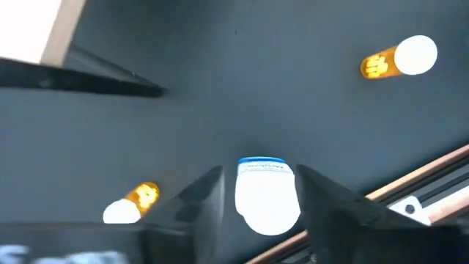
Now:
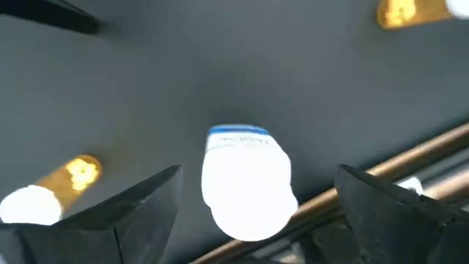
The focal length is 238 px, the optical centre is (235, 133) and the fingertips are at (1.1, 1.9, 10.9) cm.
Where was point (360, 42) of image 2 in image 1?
[351, 90]
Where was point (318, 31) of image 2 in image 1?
[317, 83]
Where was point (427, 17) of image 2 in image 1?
[395, 71]
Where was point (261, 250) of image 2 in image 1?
[289, 259]
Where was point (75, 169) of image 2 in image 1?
[142, 192]
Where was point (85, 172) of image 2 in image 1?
[148, 195]
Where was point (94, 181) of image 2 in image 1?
[154, 201]
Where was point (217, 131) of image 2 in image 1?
[245, 161]
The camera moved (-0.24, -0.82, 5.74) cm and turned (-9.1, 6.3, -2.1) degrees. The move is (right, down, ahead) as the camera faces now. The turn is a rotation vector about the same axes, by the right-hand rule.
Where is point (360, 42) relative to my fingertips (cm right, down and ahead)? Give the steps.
In image 1: (351, 90)
Lens distortion: small
Corrected for the turn = (351, 90) rotated by (9.1, -6.3, 2.1) degrees = (326, 56)
Disparity in x = 326 − 360 = -34 px
Pixels from centre = 326 − 235 = 91 px
Depth = (focal length × move right − pixels from centre × move ahead) / disparity = (238 × (-0.24) − 91 × 5.74) / (-34) = (-57.12 − 522.34) / (-34) = -579.46 / (-34) = 17.0 cm
Right of the camera ≈ 9.1 cm
Down from the camera ≈ -6.6 cm
Offset = (right, down, depth) − fingertips = (9.1, -6.6, 17.0) − (1.1, 1.9, 10.9) = (8.0, -8.5, 6.1) cm
Between the fingers? no
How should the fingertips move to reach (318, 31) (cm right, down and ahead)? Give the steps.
In image 1: (317, 83)
Lens distortion: small
Corrected for the turn = (317, 83) rotated by (9.1, -6.3, 2.1) degrees = (294, 47)
Disparity in x = 294 − 318 = -24 px
Pixels from centre = 294 − 235 = 59 px
Depth = (focal length × move right − pixels from centre × move ahead) / disparity = (238 × (-0.24) − 59 × 5.74) / (-24) = (-57.12 − 338.66) / (-24) = -395.78 / (-24) = 16.5 cm
Right of the camera = (x − centre x) × depth / focal length = (318 − 235) × 16.5 / 238 = 5.8 cm
Down from the camera = (y − centre y) × depth / focal length = (31 − 133) × 16.5 / 238 = -7.1 cm
Offset = (right, down, depth) − fingertips = (5.8, -7.1, 16.5) − (1.1, 1.9, 10.9) = (4.7, -9.0, 5.6) cm
Between the fingers? no
